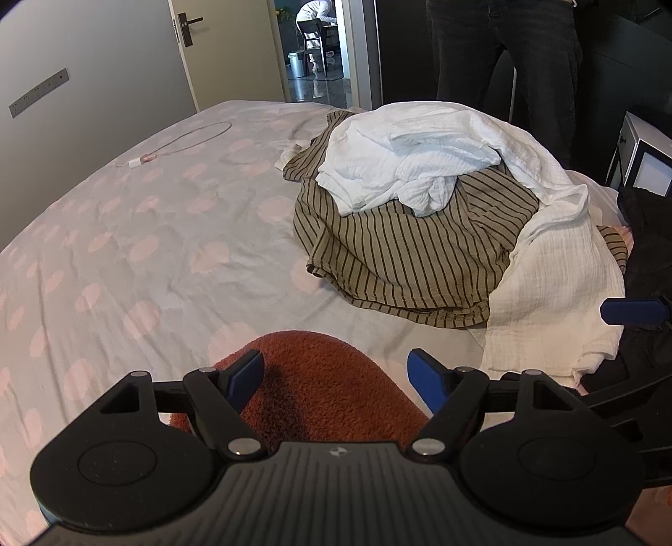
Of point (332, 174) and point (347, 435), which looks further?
point (332, 174)

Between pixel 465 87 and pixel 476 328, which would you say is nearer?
pixel 476 328

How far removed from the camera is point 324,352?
0.174m

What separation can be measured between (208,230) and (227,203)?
0.081 m

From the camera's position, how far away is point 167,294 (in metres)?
0.425

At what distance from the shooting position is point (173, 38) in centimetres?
136.7

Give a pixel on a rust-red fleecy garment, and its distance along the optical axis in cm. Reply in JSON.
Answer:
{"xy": [331, 390], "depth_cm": 15.1}

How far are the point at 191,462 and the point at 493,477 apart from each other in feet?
0.198

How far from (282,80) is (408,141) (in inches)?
91.94

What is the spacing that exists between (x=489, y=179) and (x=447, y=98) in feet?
1.857

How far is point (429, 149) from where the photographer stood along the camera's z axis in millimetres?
399

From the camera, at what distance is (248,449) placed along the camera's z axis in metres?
0.059

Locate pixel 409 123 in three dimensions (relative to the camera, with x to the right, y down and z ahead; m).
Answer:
(0.102, -0.225, 0.399)

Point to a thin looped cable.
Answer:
(184, 140)

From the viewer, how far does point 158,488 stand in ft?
0.137

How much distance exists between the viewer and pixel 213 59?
1629 millimetres

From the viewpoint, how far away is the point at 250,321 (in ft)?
1.247

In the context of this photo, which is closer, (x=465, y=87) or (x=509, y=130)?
(x=509, y=130)

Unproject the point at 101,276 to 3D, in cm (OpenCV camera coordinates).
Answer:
(-45.3, -0.8, 47.5)
